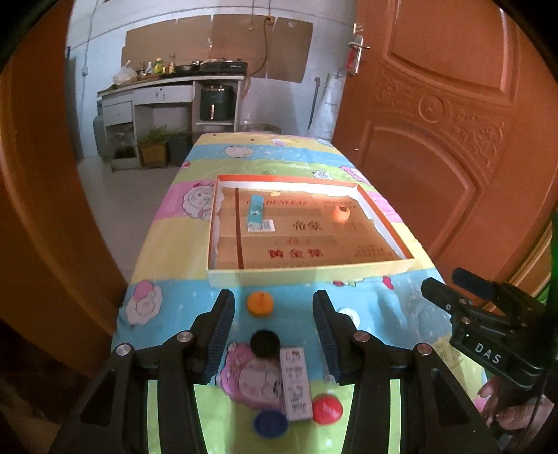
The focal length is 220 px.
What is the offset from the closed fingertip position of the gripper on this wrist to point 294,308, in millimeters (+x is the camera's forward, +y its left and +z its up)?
(110, -22, -46)

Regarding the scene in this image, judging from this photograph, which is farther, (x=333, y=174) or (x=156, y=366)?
(x=333, y=174)

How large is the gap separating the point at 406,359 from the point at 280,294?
0.195 metres

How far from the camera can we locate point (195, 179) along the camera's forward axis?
43.3 centimetres

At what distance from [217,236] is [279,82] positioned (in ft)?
6.267

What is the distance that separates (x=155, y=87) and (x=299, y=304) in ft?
5.459

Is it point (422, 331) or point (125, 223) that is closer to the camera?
point (422, 331)

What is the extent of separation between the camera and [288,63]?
1.454 metres

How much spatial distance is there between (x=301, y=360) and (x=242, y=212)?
0.252 meters

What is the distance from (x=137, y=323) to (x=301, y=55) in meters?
2.157

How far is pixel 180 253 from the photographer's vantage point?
0.905 feet

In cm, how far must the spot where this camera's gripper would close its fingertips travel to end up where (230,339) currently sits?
11.0

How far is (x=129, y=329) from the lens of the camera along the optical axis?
0.182m

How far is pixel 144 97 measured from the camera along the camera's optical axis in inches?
43.36

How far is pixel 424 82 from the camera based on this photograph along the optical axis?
0.402 m

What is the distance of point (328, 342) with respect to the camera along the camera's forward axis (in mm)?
83

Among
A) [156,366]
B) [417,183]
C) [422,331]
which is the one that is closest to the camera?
[156,366]

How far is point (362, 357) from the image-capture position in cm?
6.7

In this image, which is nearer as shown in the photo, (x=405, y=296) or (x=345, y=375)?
(x=345, y=375)

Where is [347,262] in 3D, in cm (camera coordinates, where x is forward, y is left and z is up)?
(29.0, -10.1, -3.3)

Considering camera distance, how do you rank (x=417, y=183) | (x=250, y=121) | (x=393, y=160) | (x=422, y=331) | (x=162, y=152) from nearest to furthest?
(x=422, y=331), (x=417, y=183), (x=393, y=160), (x=162, y=152), (x=250, y=121)

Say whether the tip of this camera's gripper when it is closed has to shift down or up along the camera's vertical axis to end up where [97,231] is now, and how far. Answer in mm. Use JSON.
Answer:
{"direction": "up", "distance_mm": 43}

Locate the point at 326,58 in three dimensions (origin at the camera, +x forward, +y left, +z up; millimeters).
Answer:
(1428, -474, 1664)

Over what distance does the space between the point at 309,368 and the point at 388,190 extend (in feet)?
2.261

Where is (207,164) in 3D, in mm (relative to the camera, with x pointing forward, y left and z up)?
(497, 171, 187)

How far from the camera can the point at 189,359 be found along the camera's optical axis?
6.7 centimetres

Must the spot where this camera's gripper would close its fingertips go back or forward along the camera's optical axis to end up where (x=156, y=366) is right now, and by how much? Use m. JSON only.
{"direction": "back", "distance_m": 0.069}
